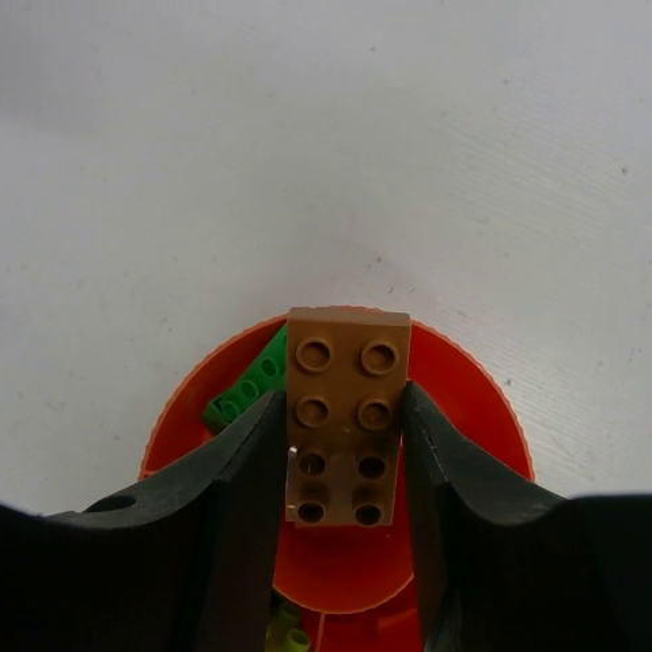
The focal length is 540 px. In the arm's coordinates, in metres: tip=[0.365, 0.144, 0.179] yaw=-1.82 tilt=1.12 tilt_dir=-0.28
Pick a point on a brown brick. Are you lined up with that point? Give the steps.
Brown brick: at (345, 352)
Where the gripper would land, going straight down: (346, 399)
Offset right in the image ≈ -0.001 m
Offset up in the image ≈ 0.010 m
Image right, in the arm's axes = (cos(yaw), sin(yaw)) = (cos(-1.82), sin(-1.82)) = (-0.247, -0.969)
Image up, in the arm's axes = (-sin(yaw), cos(yaw)) = (0.969, -0.247)
Move = offset right × image right + offset up × image up = -0.001 × (-0.247, -0.969) + 0.010 × (0.969, -0.247) = (0.010, -0.002) m
Goal = tip + move = (0.365, 0.144) + (0.010, -0.002) = (0.375, 0.142) m
Distance to move = √(0.010² + (-0.002)²) = 0.010 m
Lined up (within 0.02 m)? 0.010 < 0.02, so yes
